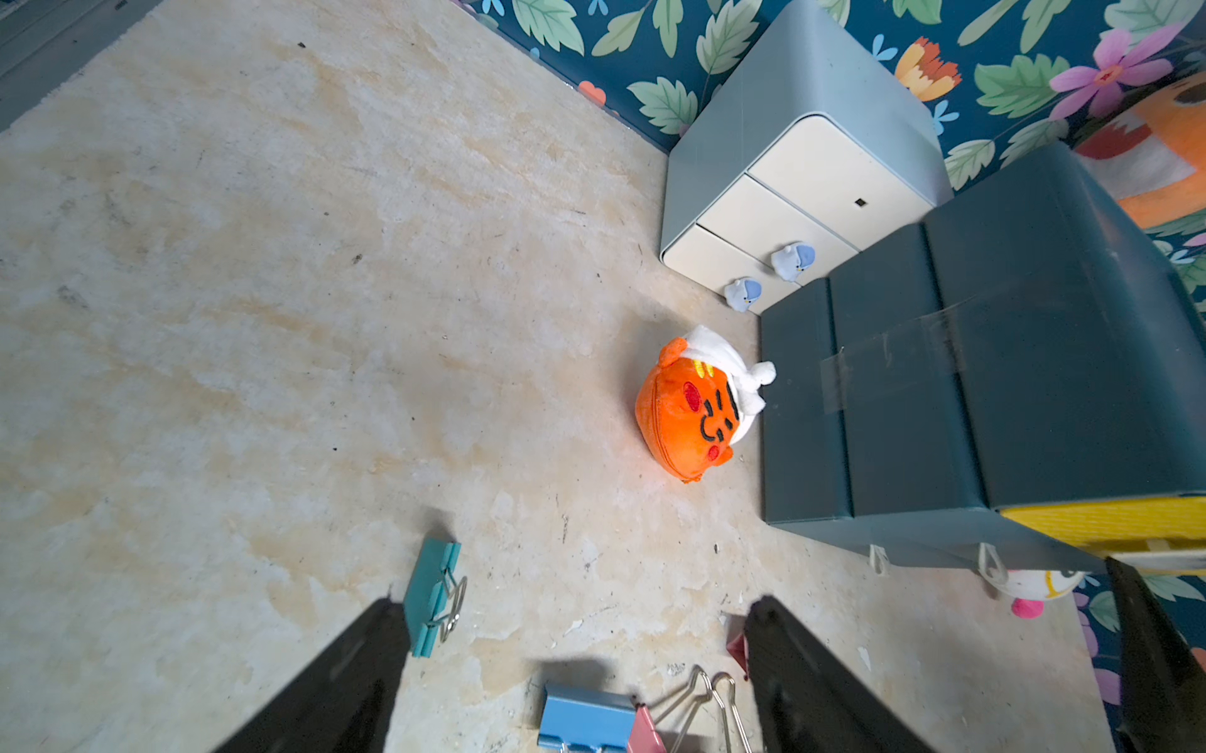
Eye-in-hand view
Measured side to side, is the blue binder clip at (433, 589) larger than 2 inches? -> No
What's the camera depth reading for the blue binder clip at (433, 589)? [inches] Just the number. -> 9
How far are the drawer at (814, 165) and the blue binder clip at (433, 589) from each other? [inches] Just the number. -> 14
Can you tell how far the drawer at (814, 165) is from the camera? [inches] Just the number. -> 12
